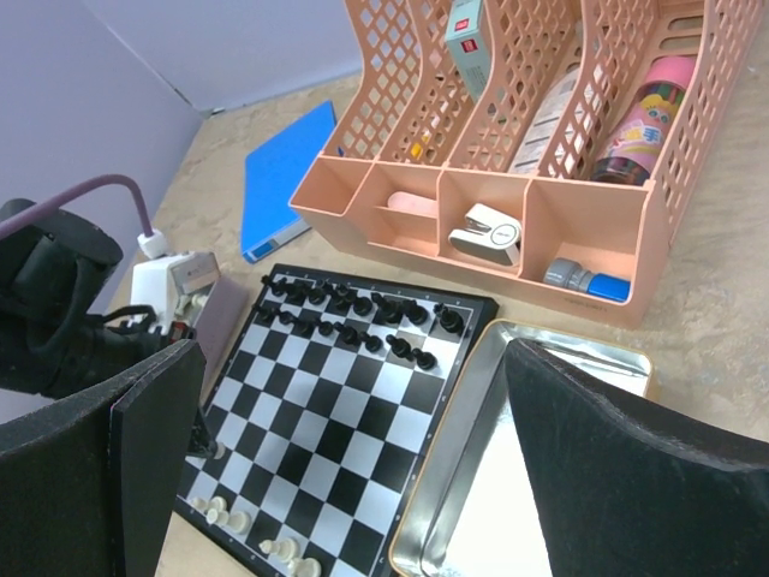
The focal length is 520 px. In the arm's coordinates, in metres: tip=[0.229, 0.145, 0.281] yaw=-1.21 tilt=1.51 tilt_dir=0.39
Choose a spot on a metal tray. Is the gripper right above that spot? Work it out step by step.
Metal tray: at (470, 535)
Where the gripper would land: (579, 518)
Gap right in the image ~ -0.076 m
Gap up in the image ~ -0.001 m
Image right, in the arm's axes = (cos(yaw), sin(yaw)) = (cos(-1.21), sin(-1.21)) = (0.353, -0.936)
Image up, in the arm's axes = (-sin(yaw), cos(yaw)) = (0.936, 0.353)
Move = gap right * image right + gap up * image up = -0.076 * (0.353, -0.936) + (-0.001) * (0.936, 0.353) = (-0.028, 0.071) m
Target = tip + move = (0.229, 0.145) + (-0.028, 0.071) = (0.201, 0.216) m
Distance to move = sqrt((-0.028)**2 + 0.071**2) = 0.076 m
Lined up (within 0.02 m)? 0.076 >= 0.02, so no
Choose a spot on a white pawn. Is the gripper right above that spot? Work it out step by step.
White pawn: at (282, 547)
Where the gripper would land: (579, 518)
Gap right in the image ~ -0.231 m
Gap up in the image ~ 0.003 m
Image right, in the arm's axes = (cos(yaw), sin(yaw)) = (cos(-1.21), sin(-1.21)) = (0.353, -0.936)
Image up, in the arm's axes = (-sin(yaw), cos(yaw)) = (0.936, 0.353)
Move = gap right * image right + gap up * image up = -0.231 * (0.353, -0.936) + 0.003 * (0.936, 0.353) = (-0.079, 0.217) m
Target = tip + move = (0.229, 0.145) + (-0.079, 0.217) = (0.150, 0.362) m
Distance to move = sqrt((-0.079)**2 + 0.217**2) = 0.231 m
Lined up (within 0.02 m)? 0.231 >= 0.02, so no
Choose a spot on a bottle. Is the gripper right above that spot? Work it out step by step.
Bottle: at (630, 156)
Where the gripper would land: (579, 518)
Gap right in the image ~ 0.105 m
Gap up in the image ~ 0.236 m
Image right, in the arm's axes = (cos(yaw), sin(yaw)) = (cos(-1.21), sin(-1.21)) = (0.353, -0.936)
Image up, in the arm's axes = (-sin(yaw), cos(yaw)) = (0.936, 0.353)
Move = gap right * image right + gap up * image up = 0.105 * (0.353, -0.936) + 0.236 * (0.936, 0.353) = (0.258, -0.015) m
Target = tip + move = (0.229, 0.145) + (0.258, -0.015) = (0.487, 0.130) m
Distance to move = sqrt(0.258**2 + (-0.015)**2) = 0.258 m
Lined up (within 0.02 m)? 0.258 >= 0.02, so no
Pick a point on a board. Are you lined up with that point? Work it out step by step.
Board: at (321, 408)
Where the gripper would land: (579, 518)
Gap right in the image ~ -0.198 m
Gap up in the image ~ 0.116 m
Image right, in the arm's axes = (cos(yaw), sin(yaw)) = (cos(-1.21), sin(-1.21)) = (0.353, -0.936)
Image up, in the arm's axes = (-sin(yaw), cos(yaw)) = (0.936, 0.353)
Move = gap right * image right + gap up * image up = -0.198 * (0.353, -0.936) + 0.116 * (0.936, 0.353) = (0.039, 0.226) m
Target = tip + move = (0.229, 0.145) + (0.039, 0.226) = (0.268, 0.371) m
Distance to move = sqrt(0.039**2 + 0.226**2) = 0.229 m
Lined up (within 0.02 m)? 0.229 >= 0.02, so no
